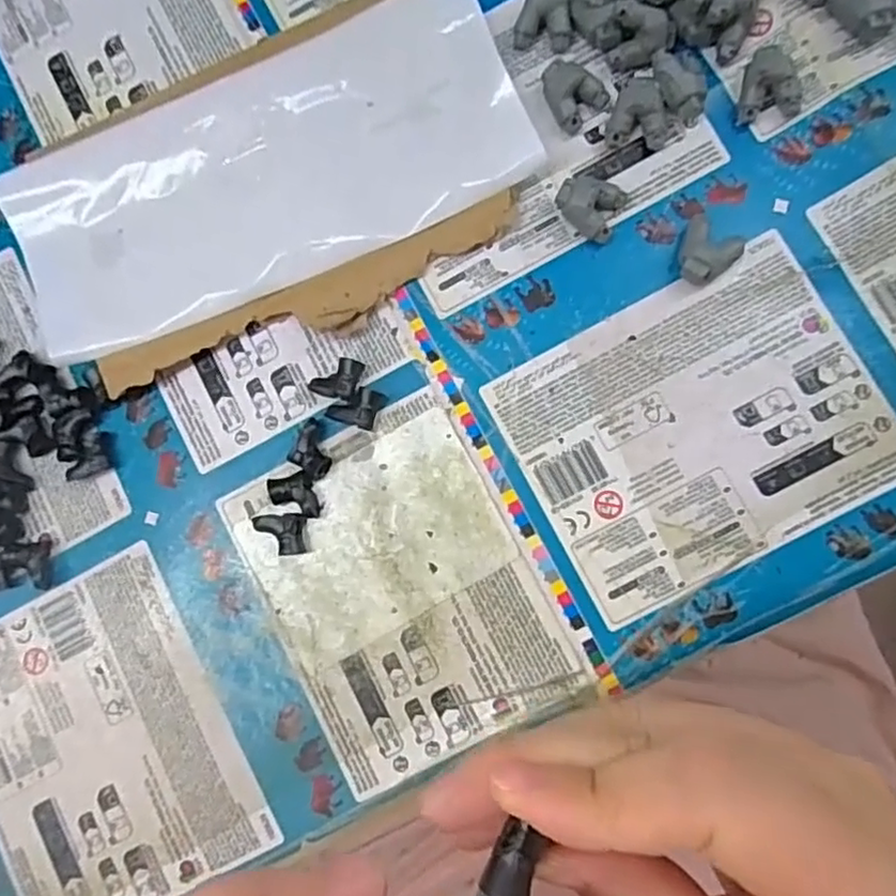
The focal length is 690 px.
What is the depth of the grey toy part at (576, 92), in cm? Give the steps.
Endpoints: (557, 58), (600, 112)
Actual span ≈ 2.8 cm
Apparent span = √((600 - 557)² + (112 - 58)²) = 69 px
Distance from the camera = focal length × actual span / apparent span = 690 × 2.8 / 69 = 28.0 cm
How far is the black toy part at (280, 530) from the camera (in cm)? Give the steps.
Endpoints: (251, 520), (307, 520)
Actual span ≈ 2.3 cm
Apparent span = 307 - 251 = 56 px
Distance from the camera = focal length × actual span / apparent span = 690 × 2.3 / 56 = 28.3 cm
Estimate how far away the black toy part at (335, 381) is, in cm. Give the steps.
Endpoints: (311, 379), (353, 396)
Actual span ≈ 1.9 cm
Apparent span = √((353 - 311)² + (396 - 379)²) = 45 px
Distance from the camera = focal length × actual span / apparent span = 690 × 1.9 / 45 = 29.1 cm
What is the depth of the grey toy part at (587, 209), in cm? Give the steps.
Endpoints: (563, 182), (619, 211)
Actual span ≈ 2.5 cm
Apparent span = √((619 - 563)² + (211 - 182)²) = 63 px
Distance from the camera = focal length × actual span / apparent span = 690 × 2.5 / 63 = 27.4 cm
